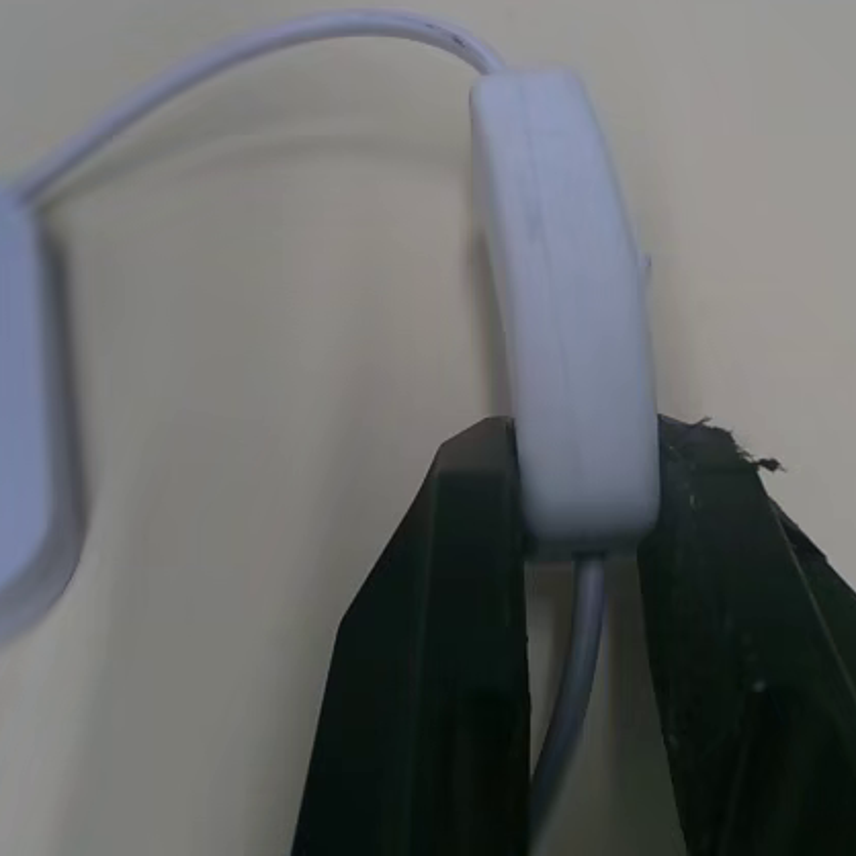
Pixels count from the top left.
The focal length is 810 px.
**Question:** Is the width of the white switch above 2.4 cm? Return a boolean.
**Answer:** False

**Question:** I'm curious how long the white switch is. Measure in cm. Round it.
**Answer:** ~5 cm

